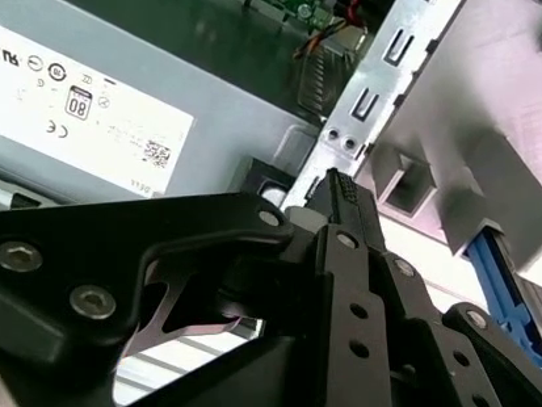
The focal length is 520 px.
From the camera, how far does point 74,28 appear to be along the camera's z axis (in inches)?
7.63

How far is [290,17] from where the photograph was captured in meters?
0.324

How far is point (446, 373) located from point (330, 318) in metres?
0.022

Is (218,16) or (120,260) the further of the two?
(218,16)

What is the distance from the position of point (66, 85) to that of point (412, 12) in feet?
0.424

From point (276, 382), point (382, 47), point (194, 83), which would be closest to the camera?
point (276, 382)

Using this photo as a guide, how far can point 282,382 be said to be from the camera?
7.8cm

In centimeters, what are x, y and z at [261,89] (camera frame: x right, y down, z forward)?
(-0.3, -4.4, 20.7)

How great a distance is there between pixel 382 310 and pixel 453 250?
282 mm

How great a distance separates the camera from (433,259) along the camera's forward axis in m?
0.409

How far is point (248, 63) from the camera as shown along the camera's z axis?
0.743 feet

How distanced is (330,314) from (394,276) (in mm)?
34

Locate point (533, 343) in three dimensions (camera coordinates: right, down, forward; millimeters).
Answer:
(134, 71, 251)

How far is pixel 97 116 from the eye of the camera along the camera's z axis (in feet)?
0.684

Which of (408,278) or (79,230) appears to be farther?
(408,278)

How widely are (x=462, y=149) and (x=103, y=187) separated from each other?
24.7 centimetres

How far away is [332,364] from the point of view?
0.075 meters

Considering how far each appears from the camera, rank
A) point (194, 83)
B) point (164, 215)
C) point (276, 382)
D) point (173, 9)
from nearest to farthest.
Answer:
point (276, 382)
point (164, 215)
point (194, 83)
point (173, 9)

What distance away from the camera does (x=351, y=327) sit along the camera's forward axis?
0.085m

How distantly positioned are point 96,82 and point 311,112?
0.271 feet

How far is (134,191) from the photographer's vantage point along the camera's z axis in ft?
0.730

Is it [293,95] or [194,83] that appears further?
[293,95]

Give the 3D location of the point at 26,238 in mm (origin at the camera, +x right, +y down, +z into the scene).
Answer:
(-37, 5, 81)
